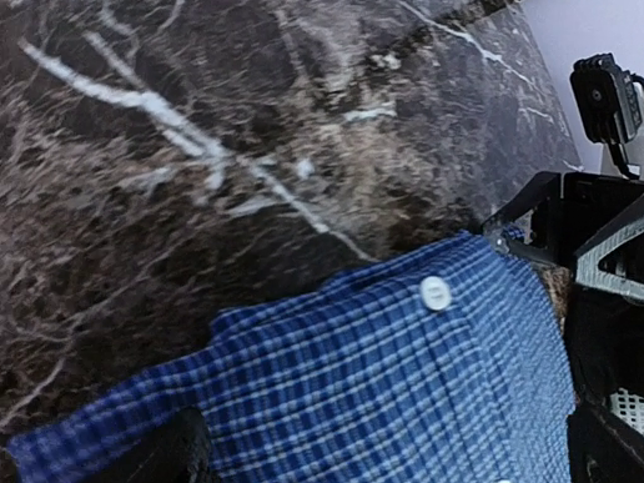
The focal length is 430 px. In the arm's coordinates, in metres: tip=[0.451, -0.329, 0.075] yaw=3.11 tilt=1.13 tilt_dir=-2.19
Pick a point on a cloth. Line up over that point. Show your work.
Cloth: at (345, 392)
Going straight down, the gripper lands at: (322, 427)
Error right in the picture ≈ 0.008 m
Error up in the picture ≈ 0.010 m
Picture right, in the arm's axes = (cos(yaw), sin(yaw)) = (cos(3.11), sin(3.11)) = (-1.000, 0.032)
Picture up, in the arm's axes = (-sin(yaw), cos(yaw)) = (-0.032, -1.000)
Move = error right × picture right + error up × picture up = 0.008 × (-1.000, 0.032) + 0.010 × (-0.032, -1.000) = (-0.008, -0.010) m
Target = tip + move = (0.451, -0.329) + (-0.008, -0.010) = (0.443, -0.339) m
Length of the move = √((-0.008)² + (-0.010)²) = 0.013 m
Lined up before moving (within 0.02 m)? 0.013 < 0.02, so yes
